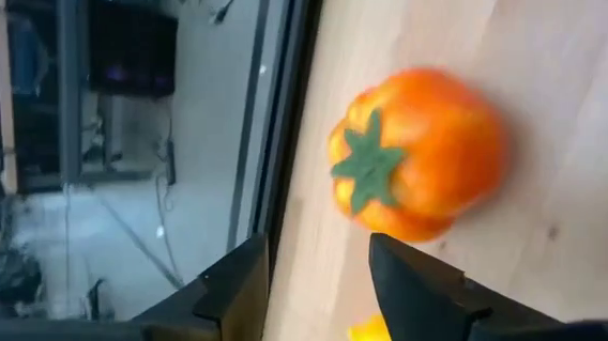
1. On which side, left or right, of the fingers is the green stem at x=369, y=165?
right
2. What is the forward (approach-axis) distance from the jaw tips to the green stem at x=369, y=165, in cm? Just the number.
4.8
